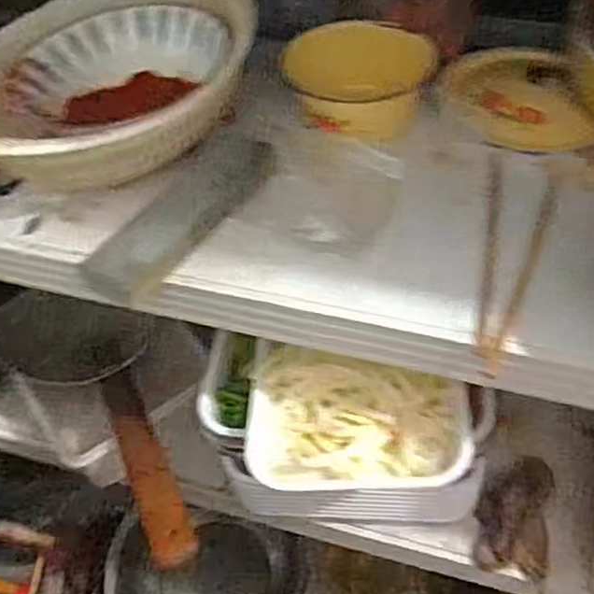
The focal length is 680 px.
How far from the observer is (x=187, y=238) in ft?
1.900

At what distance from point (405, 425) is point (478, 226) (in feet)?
0.649

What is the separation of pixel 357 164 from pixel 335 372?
0.651ft

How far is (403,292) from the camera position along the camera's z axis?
538mm

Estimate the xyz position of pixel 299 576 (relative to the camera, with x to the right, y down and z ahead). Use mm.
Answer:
(8, 538, 1338)

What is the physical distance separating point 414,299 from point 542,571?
41.4 centimetres

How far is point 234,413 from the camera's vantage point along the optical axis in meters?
0.722

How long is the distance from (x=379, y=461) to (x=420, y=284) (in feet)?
0.597

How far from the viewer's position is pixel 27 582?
1425mm

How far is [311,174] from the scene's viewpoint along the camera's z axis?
2.028 feet

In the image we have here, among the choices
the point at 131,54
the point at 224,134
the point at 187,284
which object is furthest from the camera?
the point at 131,54

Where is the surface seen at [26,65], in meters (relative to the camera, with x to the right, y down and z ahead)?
(-0.253, -0.219, 0.662)

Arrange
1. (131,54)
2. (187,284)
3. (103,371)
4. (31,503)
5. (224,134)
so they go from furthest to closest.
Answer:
(31,503), (103,371), (131,54), (224,134), (187,284)

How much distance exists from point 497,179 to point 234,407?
35.5 centimetres

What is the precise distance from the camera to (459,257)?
547 millimetres

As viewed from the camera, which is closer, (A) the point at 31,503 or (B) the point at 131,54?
(B) the point at 131,54

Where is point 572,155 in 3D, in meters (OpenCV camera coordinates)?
(0.251, -0.129, 0.591)

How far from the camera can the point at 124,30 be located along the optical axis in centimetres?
70.0

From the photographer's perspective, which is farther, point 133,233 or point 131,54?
point 131,54

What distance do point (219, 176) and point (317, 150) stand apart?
0.305 ft

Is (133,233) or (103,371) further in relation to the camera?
(103,371)

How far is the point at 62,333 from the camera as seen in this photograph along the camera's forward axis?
968 millimetres

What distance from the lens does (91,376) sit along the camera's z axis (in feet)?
3.172
